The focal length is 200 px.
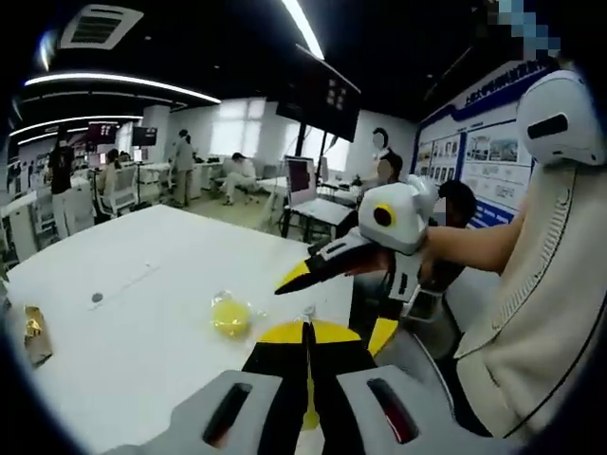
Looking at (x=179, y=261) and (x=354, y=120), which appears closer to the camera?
(x=179, y=261)

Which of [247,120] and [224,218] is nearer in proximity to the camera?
[224,218]

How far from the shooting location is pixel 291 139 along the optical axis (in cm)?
461.5

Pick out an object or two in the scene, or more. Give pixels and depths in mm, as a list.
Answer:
- white desk (141,285): 393 mm

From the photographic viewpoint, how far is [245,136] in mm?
4743

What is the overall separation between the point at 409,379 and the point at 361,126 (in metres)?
4.962

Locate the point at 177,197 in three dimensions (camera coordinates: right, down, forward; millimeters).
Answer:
(-2571, -595, 3362)

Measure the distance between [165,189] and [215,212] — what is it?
1.417m

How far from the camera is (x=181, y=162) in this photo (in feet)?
9.769

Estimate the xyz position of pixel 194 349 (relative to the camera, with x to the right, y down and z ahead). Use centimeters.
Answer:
(-21.8, 23.6, 29.2)

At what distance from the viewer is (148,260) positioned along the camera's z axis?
1.649ft

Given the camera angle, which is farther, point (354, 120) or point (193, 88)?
point (193, 88)

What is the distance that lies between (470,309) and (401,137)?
4.008m

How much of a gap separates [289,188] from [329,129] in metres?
0.376

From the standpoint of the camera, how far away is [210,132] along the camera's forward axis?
483.4 cm

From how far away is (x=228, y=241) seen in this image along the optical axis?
0.753 metres

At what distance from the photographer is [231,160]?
3.906 meters

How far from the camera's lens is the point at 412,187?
0.200m
